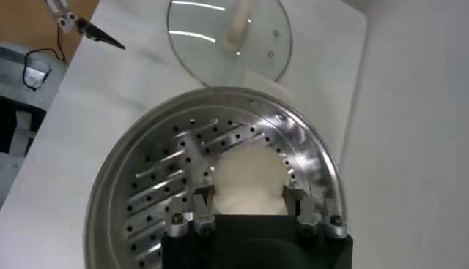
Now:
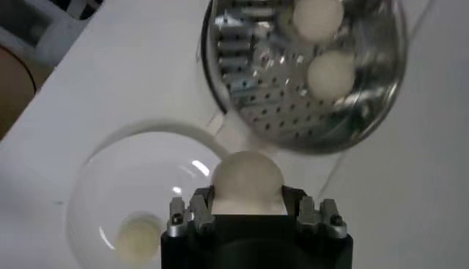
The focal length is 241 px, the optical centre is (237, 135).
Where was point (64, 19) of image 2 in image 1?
[5, 162]
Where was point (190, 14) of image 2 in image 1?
hidden
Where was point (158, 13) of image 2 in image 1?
[73, 180]
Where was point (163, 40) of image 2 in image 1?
[86, 206]
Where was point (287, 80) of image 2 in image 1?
hidden
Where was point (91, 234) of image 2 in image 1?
out of view
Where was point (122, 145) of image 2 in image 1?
out of view
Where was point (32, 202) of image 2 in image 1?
out of view
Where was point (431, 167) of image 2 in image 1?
[426, 221]
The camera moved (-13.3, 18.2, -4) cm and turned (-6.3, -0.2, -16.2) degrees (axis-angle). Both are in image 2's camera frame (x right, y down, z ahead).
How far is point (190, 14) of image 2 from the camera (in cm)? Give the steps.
Match in image 1: hidden, so can't triangulate
Depth ≈ 46.3 cm
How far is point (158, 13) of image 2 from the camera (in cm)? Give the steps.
Match in image 1: (73, 180)
Lens distortion: small
Corrected for the turn = (73, 180) rotated by (6.3, 0.2, 16.2) degrees = (73, 106)
Shift in y = 106 - 13 = 93 px
Pixels from centre = 106 - 135 = -29 px
Depth = (focal length * move down - pixels from centre * move ahead) / shift = (241 * 18.2 - (-29) * (-4)) / 93 = (4386.2 - 116) / 93 = 4270.2 / 93 = 45.9 cm
